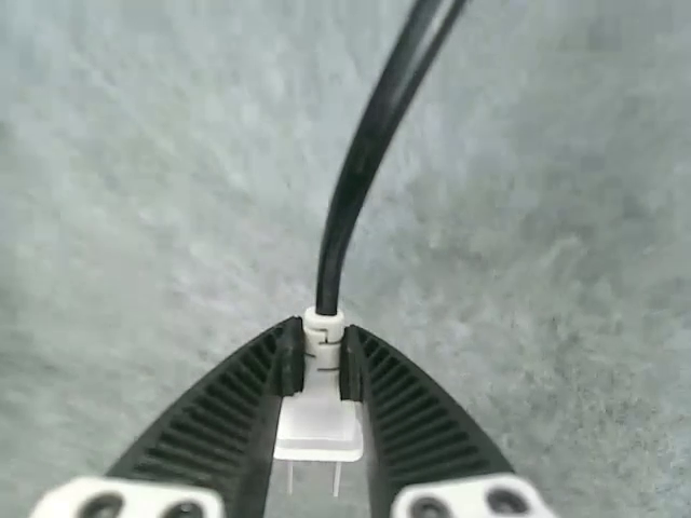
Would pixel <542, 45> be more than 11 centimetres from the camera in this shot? Yes
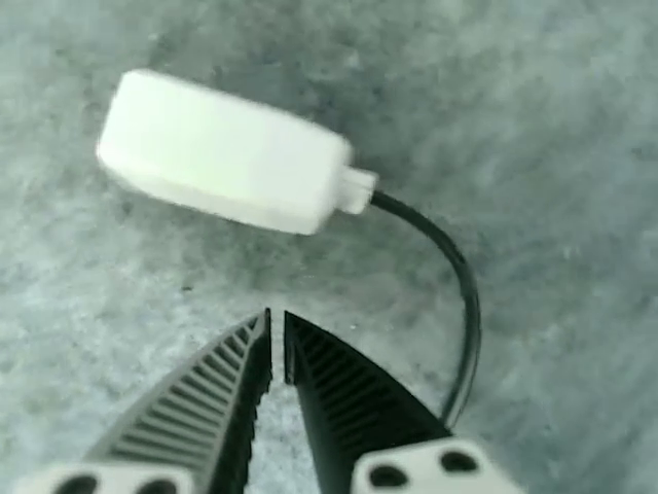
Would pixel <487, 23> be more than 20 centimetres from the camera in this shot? No
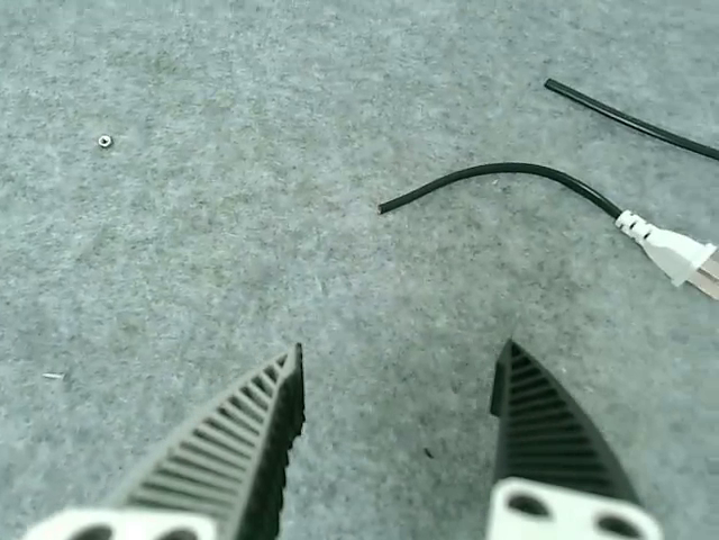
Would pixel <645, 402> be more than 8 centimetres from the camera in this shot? Yes
